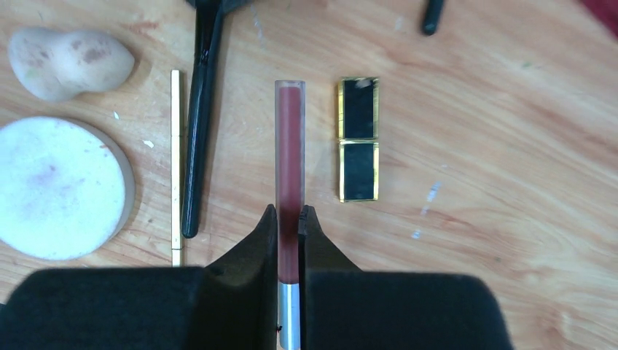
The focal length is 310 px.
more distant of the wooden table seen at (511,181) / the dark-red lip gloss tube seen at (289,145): the wooden table
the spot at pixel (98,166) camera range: 18.8 cm
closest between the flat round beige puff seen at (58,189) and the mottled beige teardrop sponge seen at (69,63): the mottled beige teardrop sponge
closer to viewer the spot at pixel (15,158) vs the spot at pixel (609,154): the spot at pixel (15,158)
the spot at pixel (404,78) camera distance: 20.4 cm
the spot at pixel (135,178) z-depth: 20.1 cm
